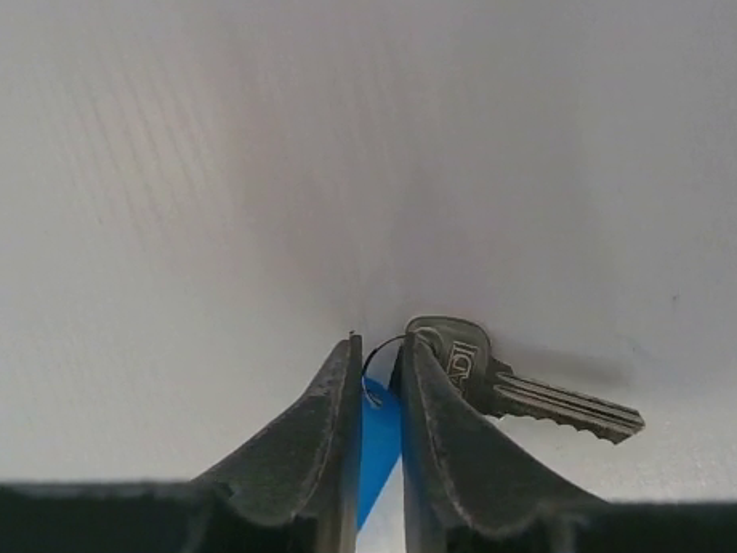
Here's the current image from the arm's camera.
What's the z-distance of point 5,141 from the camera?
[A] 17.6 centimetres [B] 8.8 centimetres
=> [A]
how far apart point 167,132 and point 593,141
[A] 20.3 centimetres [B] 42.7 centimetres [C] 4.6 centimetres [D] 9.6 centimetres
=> [D]
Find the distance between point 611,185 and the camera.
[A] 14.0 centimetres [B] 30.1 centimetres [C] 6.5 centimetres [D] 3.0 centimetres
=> [A]
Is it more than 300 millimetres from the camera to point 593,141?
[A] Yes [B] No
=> [B]
